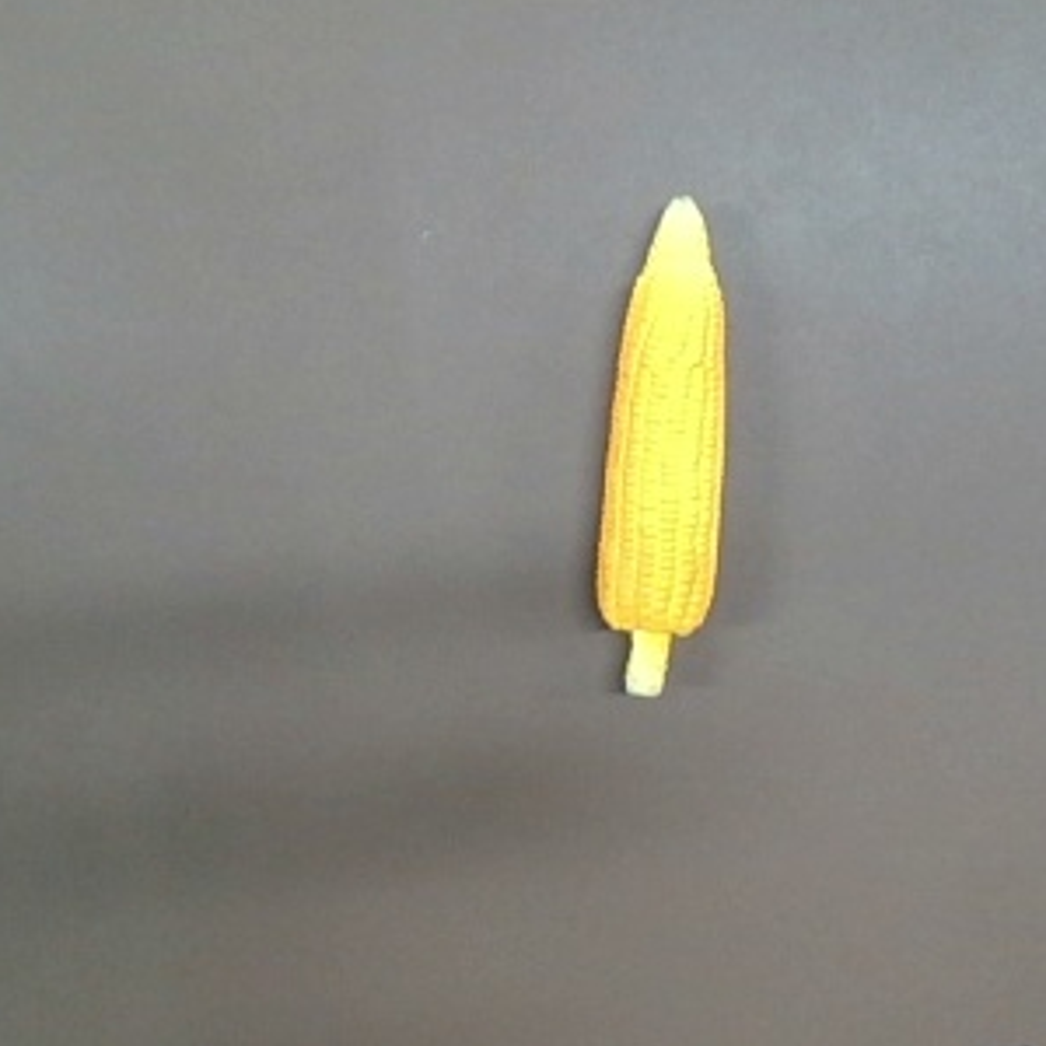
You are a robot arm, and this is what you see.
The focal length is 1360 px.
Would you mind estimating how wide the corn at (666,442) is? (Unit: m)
Something like 0.046 m.

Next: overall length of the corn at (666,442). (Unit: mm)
Approximately 210 mm.

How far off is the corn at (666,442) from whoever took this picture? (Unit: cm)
Looks like 55.1 cm.

